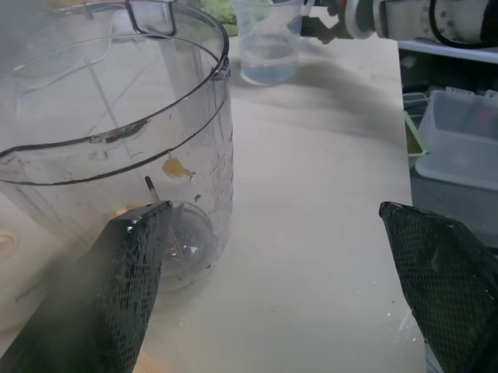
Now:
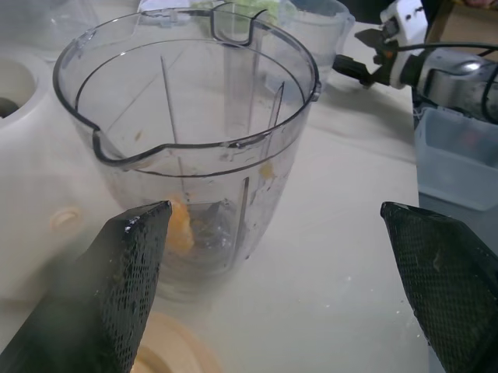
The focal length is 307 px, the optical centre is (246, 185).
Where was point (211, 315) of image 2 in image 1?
[180, 332]
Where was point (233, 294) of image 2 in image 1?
[205, 306]
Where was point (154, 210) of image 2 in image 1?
on the gripper
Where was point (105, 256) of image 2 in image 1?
on the gripper
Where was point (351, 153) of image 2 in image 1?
[335, 143]
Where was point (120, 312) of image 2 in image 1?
on the gripper
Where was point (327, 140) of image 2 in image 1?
[308, 132]
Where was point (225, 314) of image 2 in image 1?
[195, 329]
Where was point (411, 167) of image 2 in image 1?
[402, 152]
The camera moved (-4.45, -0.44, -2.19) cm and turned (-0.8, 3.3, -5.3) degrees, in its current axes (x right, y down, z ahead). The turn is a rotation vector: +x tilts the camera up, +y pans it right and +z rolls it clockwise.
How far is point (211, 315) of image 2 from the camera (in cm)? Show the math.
Same point in image 1: (180, 332)
Lens distortion: small
With the camera's turn undone = (180, 332) rotated by (0.8, -3.3, 5.3) degrees = (148, 321)
Shift in x = 148 − 211 = -63 px
Pixels from centre = 148 − 246 = -98 px
Depth = (focal length × move right − pixels from centre × move ahead) / shift = (307 × (-4.45) − (-98) × (-2.19)) / (-63) = (-1366.15 − 214.62) / (-63) = -1580.77 / (-63) = 25.1 cm
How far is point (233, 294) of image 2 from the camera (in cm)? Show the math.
Same point in image 1: (205, 306)
Lens distortion: small
With the camera's turn undone = (205, 306) rotated by (0.8, -3.3, 5.3) degrees = (176, 297)
Shift in x = 176 − 233 = -57 px
Pixels from centre = 176 − 246 = -70 px
Depth = (focal length × move right − pixels from centre × move ahead) / shift = (307 × (-4.45) − (-70) × (-2.19)) / (-57) = (-1366.15 − 153.3) / (-57) = -1519.45 / (-57) = 26.7 cm
